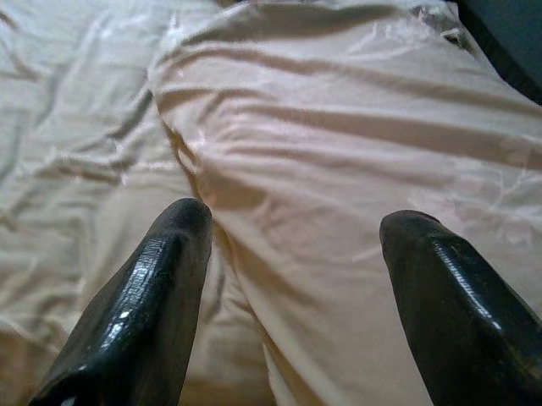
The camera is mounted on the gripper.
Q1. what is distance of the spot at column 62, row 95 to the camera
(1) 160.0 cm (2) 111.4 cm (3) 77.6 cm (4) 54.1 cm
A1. 4

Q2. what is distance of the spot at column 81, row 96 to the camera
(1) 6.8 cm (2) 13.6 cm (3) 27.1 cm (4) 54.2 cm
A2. 4

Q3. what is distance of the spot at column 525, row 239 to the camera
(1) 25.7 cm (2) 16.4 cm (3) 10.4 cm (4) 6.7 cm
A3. 1

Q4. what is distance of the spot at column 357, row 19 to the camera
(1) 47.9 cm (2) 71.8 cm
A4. 1

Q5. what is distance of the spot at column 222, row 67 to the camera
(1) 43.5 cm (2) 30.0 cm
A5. 1

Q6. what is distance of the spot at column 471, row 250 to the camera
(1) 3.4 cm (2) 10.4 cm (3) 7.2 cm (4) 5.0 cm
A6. 3

